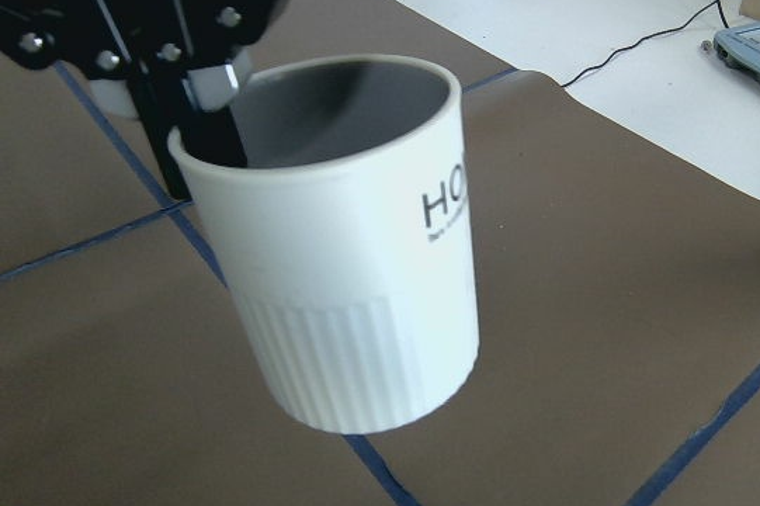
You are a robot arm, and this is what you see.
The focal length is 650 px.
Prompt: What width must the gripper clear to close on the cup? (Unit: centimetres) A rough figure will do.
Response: 8

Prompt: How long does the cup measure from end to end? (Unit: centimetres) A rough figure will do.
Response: 13

